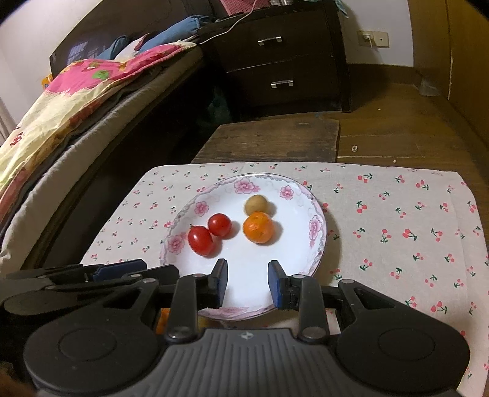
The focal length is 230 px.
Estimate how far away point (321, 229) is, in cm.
21.2
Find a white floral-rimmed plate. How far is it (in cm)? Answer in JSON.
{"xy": [298, 243], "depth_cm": 23.8}
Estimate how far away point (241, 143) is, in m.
0.439
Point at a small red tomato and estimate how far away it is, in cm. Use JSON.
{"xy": [219, 225], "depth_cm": 26.5}
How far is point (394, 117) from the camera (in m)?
0.763
